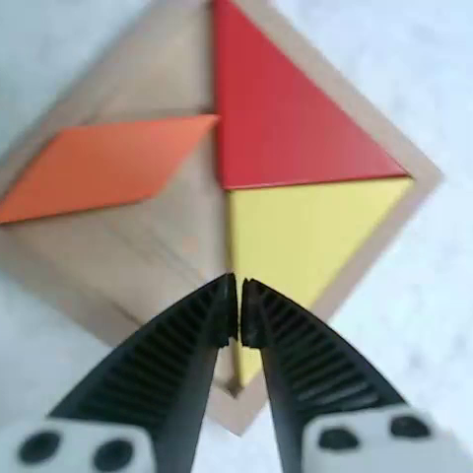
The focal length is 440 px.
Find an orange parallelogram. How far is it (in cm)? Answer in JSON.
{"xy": [103, 168], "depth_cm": 14.4}
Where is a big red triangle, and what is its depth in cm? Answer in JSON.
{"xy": [275, 118], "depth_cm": 15.5}
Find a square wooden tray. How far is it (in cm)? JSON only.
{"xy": [143, 245], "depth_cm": 15.2}
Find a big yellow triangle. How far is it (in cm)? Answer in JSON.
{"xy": [311, 227], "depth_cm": 15.8}
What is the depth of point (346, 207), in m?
0.160
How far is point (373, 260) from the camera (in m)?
0.161
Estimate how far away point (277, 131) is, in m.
0.155
